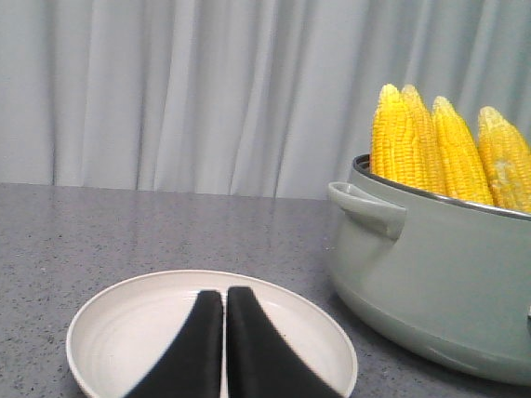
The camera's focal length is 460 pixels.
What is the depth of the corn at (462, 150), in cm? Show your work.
Physical size ~ 3.4 cm
Edge pixels: (442, 157), (475, 147)
Apparent size = sqrt((475 - 442)**2 + (157 - 147)**2) = 34 px
Depth = focal length * physical size / apparent size = 460 * 3.4 / 34 = 46.0 cm
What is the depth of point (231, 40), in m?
0.737
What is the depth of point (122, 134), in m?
0.734
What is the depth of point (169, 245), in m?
0.546
